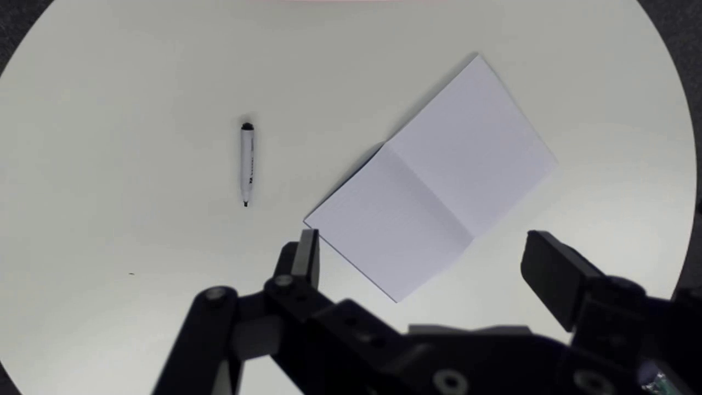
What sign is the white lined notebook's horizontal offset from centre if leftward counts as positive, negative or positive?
Negative.
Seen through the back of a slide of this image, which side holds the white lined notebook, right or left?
Left.
